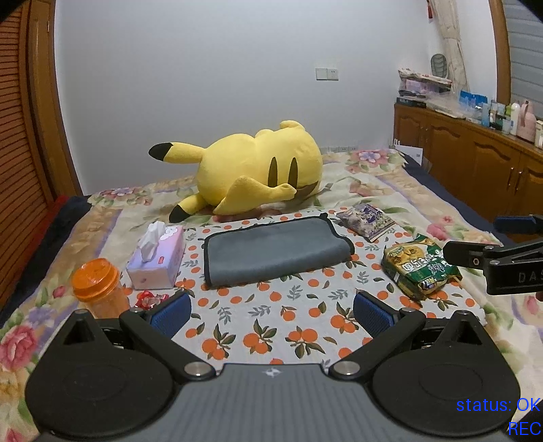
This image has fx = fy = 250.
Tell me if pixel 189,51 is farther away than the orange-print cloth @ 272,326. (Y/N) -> Y.
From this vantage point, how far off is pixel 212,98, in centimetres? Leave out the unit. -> 150.0
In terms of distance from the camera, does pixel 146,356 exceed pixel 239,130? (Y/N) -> N.
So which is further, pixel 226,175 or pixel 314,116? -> pixel 314,116
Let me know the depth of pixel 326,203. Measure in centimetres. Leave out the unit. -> 78.5
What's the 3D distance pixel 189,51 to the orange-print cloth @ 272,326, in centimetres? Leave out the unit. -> 172.9
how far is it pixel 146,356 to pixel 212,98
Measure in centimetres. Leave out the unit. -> 177.2
